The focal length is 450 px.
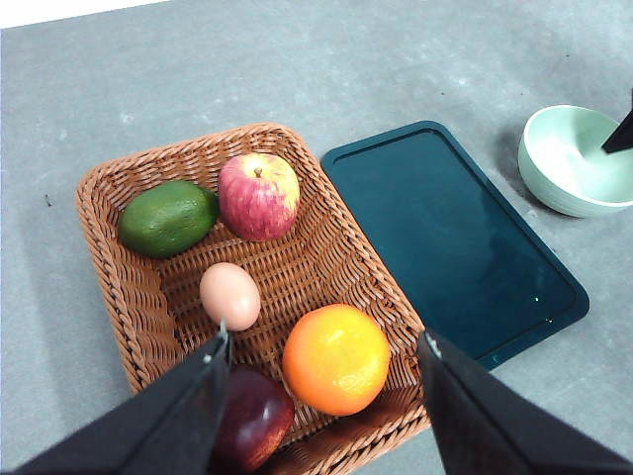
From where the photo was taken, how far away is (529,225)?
1.568 feet

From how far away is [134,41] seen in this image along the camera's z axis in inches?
22.49

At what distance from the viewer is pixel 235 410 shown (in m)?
0.281

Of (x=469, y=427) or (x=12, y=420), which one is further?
(x=12, y=420)

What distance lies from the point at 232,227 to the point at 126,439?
0.318m

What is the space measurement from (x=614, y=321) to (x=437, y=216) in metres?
0.191

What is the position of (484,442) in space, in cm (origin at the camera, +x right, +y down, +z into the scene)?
(2.9, 3.9, 8.5)

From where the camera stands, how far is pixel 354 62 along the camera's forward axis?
597 mm

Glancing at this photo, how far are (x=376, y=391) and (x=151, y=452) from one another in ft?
0.819

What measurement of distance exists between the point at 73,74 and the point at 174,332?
1.168 feet

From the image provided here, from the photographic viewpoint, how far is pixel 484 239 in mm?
456

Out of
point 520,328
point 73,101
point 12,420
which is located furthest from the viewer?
point 73,101

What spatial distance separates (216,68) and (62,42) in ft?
0.626

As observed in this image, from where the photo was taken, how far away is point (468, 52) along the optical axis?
0.636 m

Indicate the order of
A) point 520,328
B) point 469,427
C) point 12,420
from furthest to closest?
point 520,328, point 12,420, point 469,427

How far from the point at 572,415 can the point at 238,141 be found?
37.3 centimetres

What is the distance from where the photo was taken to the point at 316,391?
30.2 centimetres

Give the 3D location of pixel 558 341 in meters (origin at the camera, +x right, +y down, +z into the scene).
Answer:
(0.207, 0.095, 0.409)

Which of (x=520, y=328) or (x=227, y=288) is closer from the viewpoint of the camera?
(x=227, y=288)

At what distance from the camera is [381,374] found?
12.20 inches

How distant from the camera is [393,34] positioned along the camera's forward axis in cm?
64.1

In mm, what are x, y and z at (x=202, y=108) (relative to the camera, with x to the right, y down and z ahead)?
(-146, -148, 520)

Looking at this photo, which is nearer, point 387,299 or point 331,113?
point 387,299
